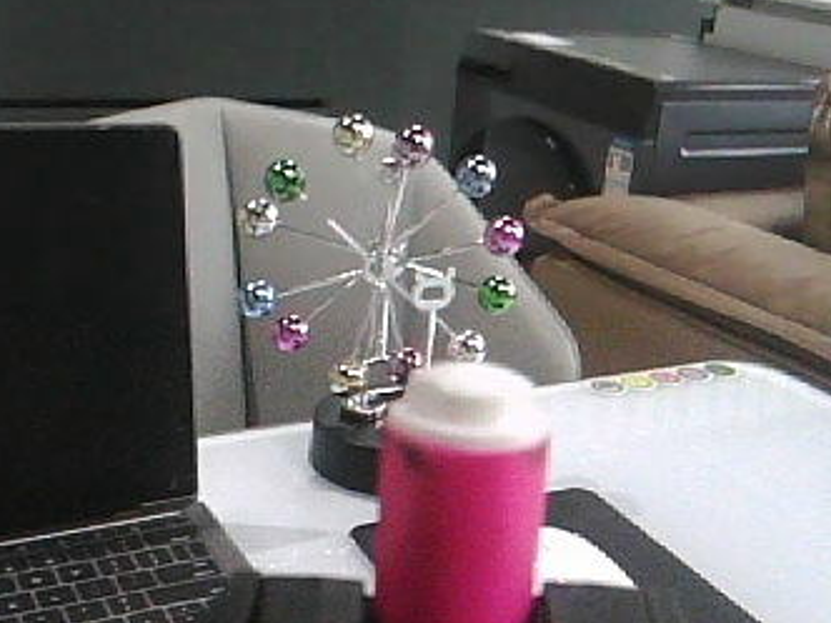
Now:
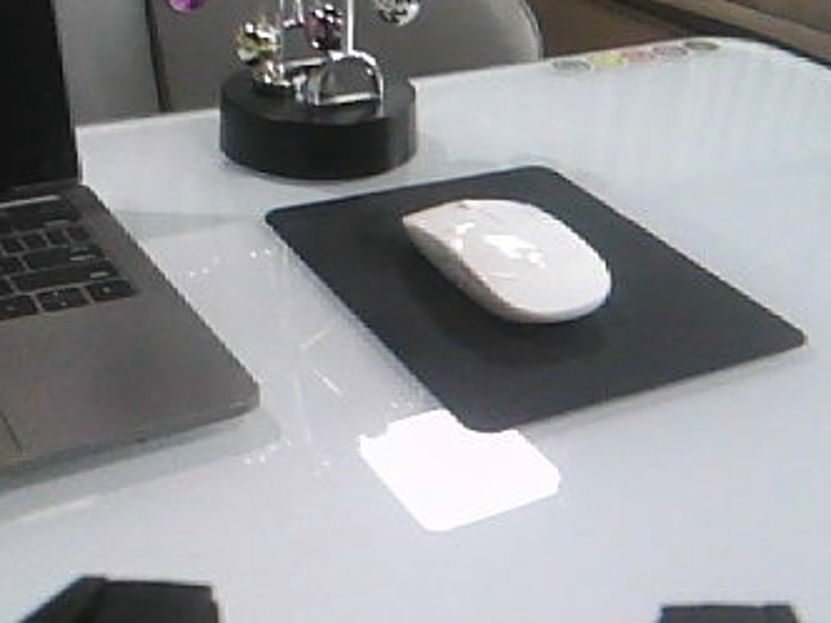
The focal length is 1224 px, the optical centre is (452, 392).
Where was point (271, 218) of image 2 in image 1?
[355, 534]
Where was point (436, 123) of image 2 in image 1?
hidden
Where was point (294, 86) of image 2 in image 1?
[375, 414]
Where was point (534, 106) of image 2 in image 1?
[577, 427]
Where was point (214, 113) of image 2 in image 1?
[304, 429]
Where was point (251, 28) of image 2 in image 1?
[344, 368]
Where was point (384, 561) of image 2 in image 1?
out of view
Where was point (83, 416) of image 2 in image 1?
out of view
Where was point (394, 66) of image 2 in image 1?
hidden
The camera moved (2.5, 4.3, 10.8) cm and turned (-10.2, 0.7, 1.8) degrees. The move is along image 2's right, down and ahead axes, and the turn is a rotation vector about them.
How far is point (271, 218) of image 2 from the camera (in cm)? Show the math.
Match in image 1: (355, 534)
Lens distortion: small
Corrected for the turn = (355, 534) rotated by (10.2, -0.7, -1.8) degrees = (341, 319)
Parallax in y = 319 - 218 = 101 px
Pixels from centre = 319 - 392 = -73 px
Depth = (focal length × move down - pixels from centre × move ahead) / parallax = (1224 × 4.3 - (-73) × 10.8) / 101 = (5263.2 - (-788.4)) / 101 = 6051.6 / 101 = 59.9 cm
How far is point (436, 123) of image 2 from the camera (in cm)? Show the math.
Match in image 1: hidden, so can't triangulate
Depth ≈ 71.6 cm
